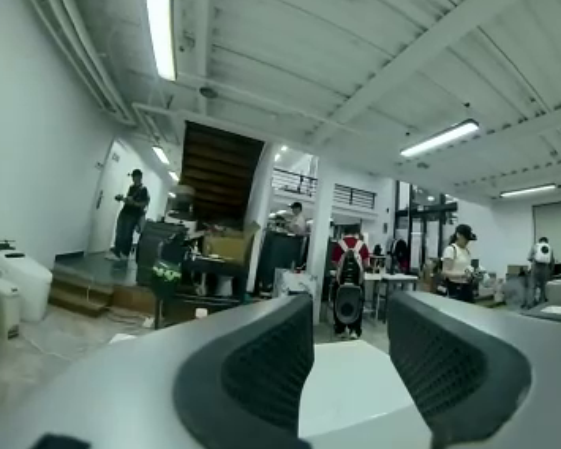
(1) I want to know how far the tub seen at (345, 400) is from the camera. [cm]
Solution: 88.4 cm
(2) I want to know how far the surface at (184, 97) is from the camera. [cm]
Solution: 307.0 cm
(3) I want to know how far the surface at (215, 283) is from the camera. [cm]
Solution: 334.5 cm
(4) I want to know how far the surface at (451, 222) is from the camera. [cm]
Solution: 494.2 cm
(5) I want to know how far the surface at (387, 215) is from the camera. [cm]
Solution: 531.0 cm
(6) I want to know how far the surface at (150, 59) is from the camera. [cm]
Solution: 231.1 cm
